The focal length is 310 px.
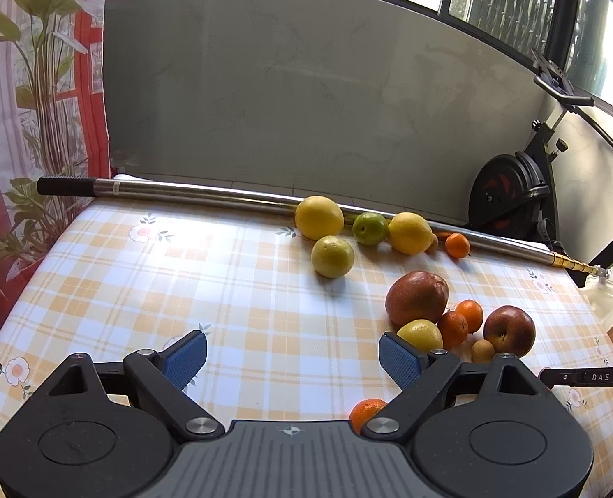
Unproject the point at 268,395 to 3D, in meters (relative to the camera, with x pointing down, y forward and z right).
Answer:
(0.118, 0.228, -0.030)

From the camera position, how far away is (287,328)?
0.28 m

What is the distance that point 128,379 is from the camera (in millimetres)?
83

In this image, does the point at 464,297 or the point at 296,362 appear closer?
the point at 296,362

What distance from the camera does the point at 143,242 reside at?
334mm

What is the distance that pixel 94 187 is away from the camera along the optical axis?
0.38 metres

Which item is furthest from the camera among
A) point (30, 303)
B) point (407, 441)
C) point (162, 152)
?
point (162, 152)

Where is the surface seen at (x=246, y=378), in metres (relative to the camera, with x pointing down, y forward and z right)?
(0.107, 0.236, -0.049)

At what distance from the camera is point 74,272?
0.27 metres

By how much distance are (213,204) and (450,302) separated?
343 mm

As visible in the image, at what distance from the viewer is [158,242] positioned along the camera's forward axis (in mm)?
340

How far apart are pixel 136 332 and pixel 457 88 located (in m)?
1.52

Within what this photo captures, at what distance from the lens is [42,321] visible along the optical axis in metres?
0.21

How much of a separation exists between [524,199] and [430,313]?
108.9 cm

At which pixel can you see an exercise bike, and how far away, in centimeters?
(512,197), 109.0 centimeters

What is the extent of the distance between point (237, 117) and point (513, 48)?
149.4 cm

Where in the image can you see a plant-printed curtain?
[31,107]

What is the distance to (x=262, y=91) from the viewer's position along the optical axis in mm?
1207

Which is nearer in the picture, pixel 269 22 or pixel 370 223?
pixel 370 223
